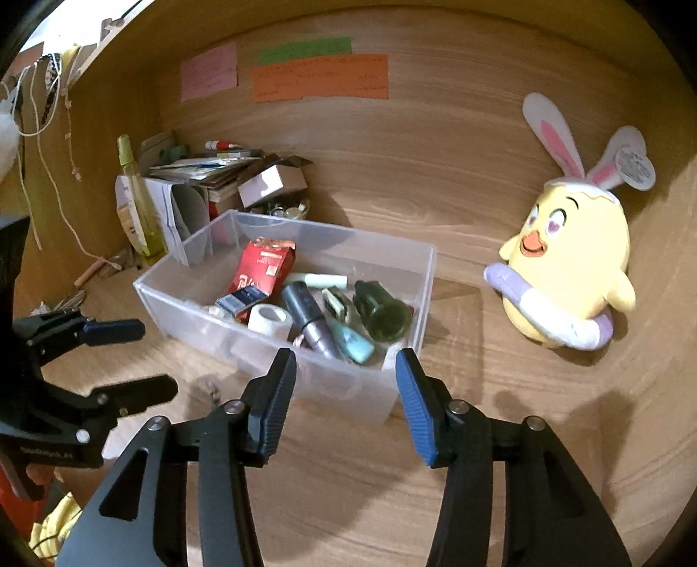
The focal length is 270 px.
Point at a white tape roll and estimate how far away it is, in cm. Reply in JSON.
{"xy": [270, 318], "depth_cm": 24.8}
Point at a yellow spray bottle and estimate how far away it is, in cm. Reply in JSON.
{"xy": [137, 196], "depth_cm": 29.5}
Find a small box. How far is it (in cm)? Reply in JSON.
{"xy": [273, 186], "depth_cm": 32.7}
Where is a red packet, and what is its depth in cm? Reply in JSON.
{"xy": [263, 268], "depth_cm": 28.6}
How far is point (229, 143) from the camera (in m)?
0.374
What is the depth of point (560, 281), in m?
0.178
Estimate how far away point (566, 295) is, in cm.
17.4
